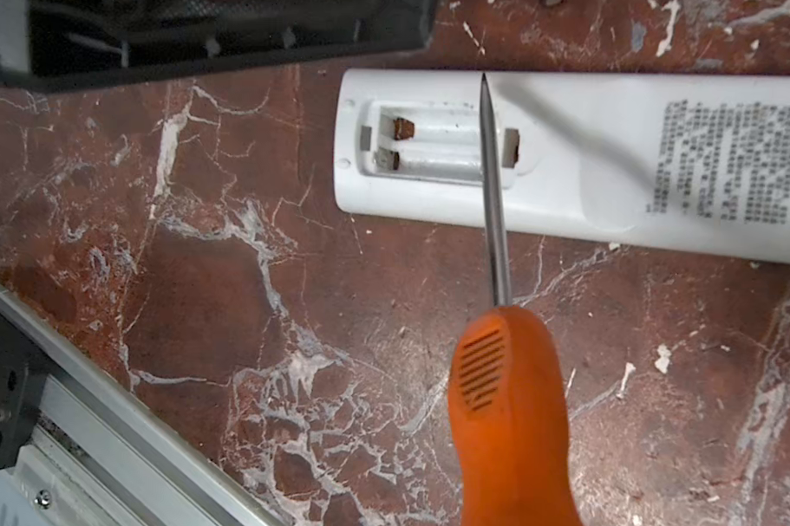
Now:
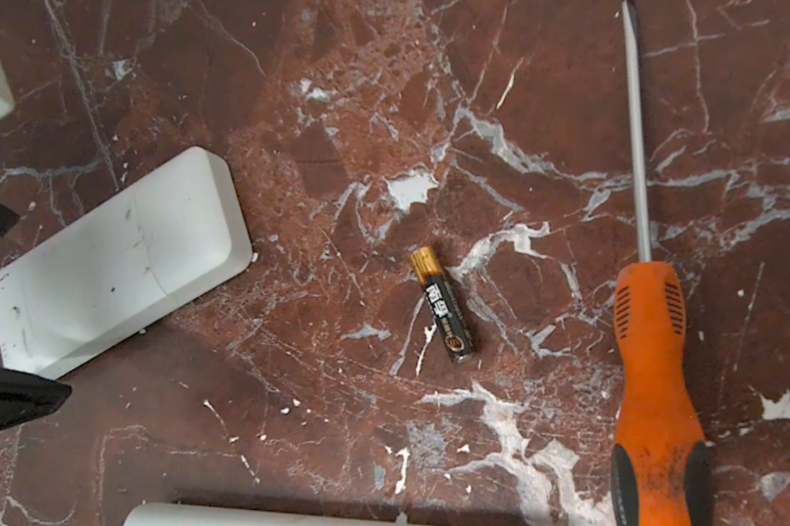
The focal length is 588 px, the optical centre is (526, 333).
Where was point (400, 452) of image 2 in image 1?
[667, 5]
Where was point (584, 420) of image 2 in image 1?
out of view
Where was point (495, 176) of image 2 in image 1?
out of view
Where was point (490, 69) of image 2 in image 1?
out of view
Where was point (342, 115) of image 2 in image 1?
out of view
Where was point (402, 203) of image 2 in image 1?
out of view
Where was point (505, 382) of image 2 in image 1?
out of view
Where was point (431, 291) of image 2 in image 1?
out of view
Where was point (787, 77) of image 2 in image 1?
out of view
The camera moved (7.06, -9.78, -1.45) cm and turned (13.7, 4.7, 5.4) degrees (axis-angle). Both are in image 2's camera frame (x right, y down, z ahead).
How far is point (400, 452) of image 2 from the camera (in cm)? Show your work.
Same point in image 1: (667, 5)
Lens distortion: small, but non-square pixels can throw off triangulation
Depth: about 22.7 cm
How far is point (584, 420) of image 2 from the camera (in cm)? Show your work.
Same point in image 1: out of view, so can't triangulate
Depth: about 20.9 cm
